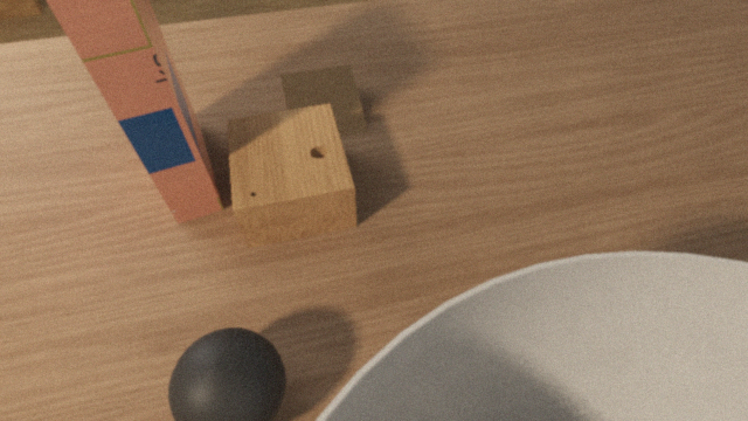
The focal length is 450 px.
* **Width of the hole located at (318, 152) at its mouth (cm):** 1.2 cm
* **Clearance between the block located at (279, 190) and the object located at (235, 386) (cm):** 7.3 cm
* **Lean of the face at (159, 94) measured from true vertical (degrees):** 0 deg
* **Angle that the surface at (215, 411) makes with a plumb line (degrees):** 51 deg
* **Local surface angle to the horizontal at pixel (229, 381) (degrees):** 22 deg
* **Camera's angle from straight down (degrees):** 37 deg
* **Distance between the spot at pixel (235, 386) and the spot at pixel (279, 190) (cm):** 12.4 cm
